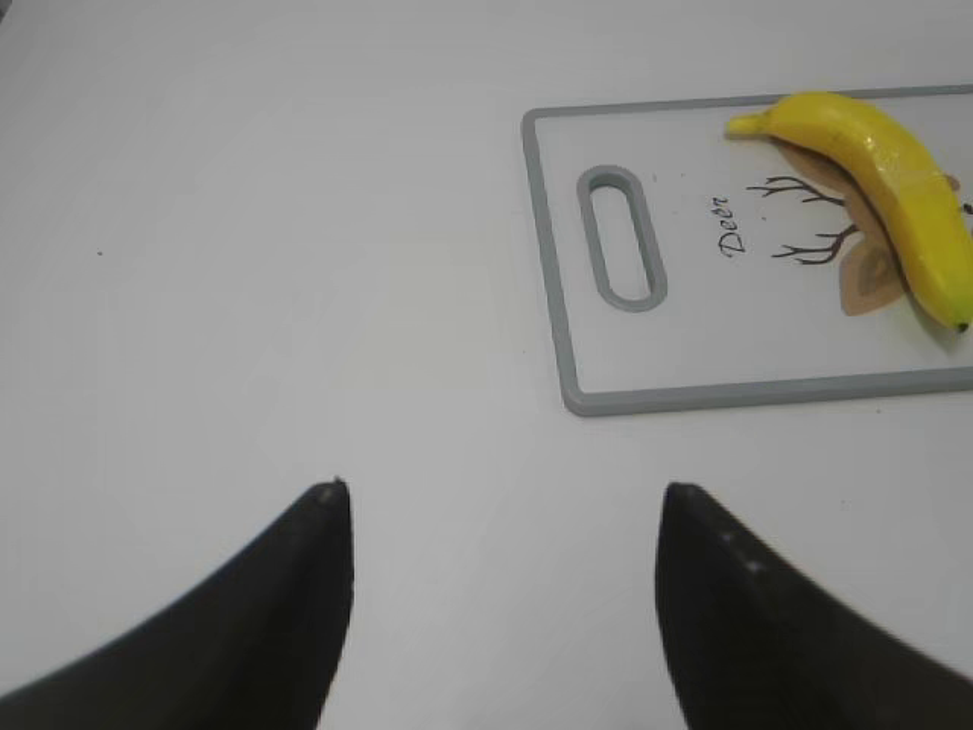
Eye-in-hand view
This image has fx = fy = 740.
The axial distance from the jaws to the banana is 13.0 inches.
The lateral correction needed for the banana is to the right.
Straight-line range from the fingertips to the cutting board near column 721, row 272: 13.3 inches.
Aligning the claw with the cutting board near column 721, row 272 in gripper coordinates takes 5.0 inches right and 1.5 inches down.
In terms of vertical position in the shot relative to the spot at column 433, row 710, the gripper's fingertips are further up.
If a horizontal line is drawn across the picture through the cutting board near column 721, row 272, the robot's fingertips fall below it.
